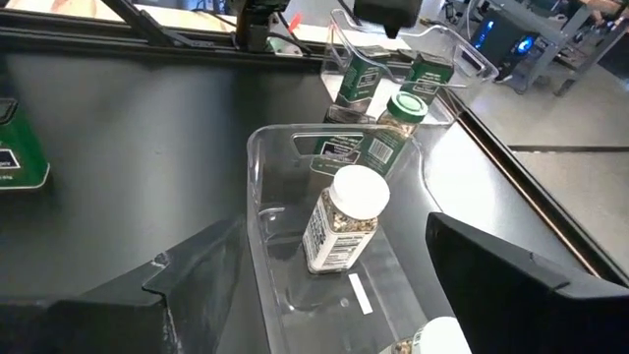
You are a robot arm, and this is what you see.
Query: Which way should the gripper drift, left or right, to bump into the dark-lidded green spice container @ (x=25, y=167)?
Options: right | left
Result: left
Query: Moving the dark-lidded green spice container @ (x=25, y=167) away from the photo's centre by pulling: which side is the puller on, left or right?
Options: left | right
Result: left
